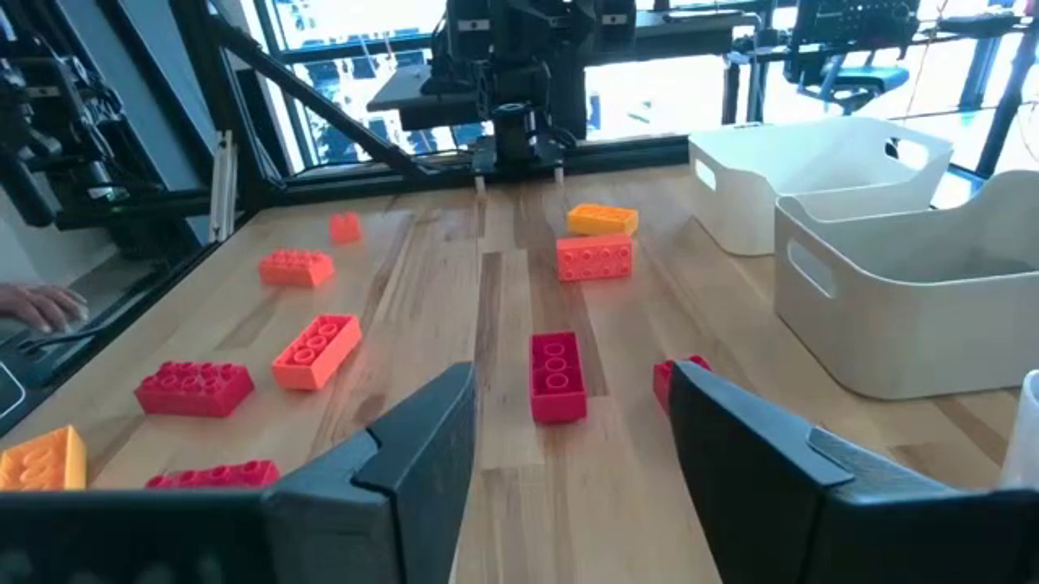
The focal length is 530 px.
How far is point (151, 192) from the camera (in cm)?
75.6
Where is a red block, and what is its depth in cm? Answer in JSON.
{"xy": [192, 388], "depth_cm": 34.2}
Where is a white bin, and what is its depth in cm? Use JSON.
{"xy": [906, 286], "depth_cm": 25.6}
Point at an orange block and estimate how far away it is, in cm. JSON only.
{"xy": [309, 362], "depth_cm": 35.2}
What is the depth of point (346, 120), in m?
0.68
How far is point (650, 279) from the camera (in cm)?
44.4
